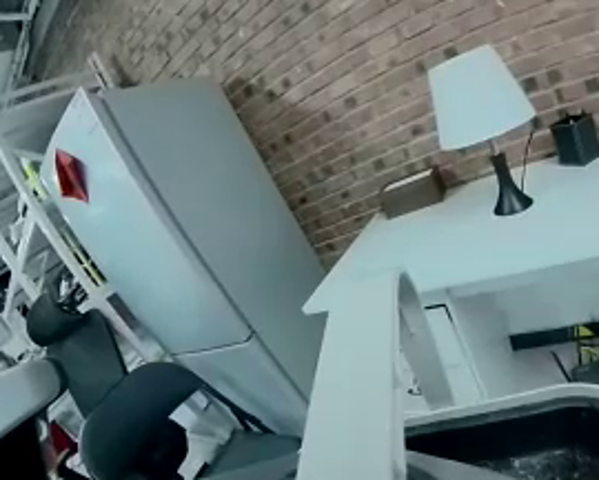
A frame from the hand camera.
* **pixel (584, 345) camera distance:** 924 millimetres
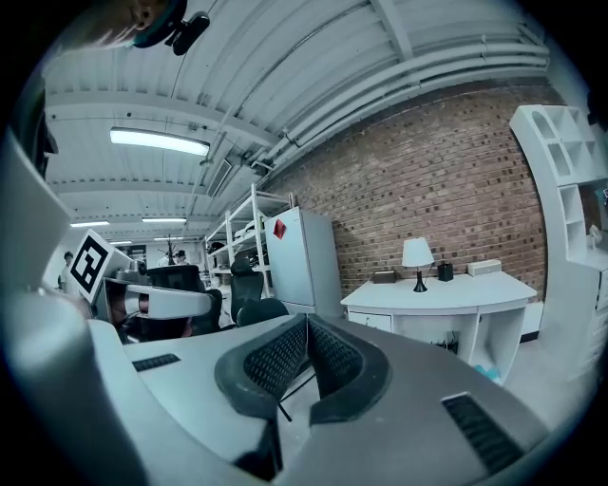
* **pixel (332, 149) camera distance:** 1611 millimetres
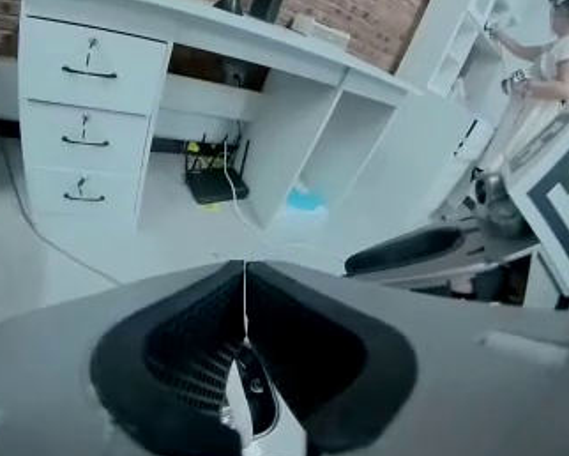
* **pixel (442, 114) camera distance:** 1315 millimetres
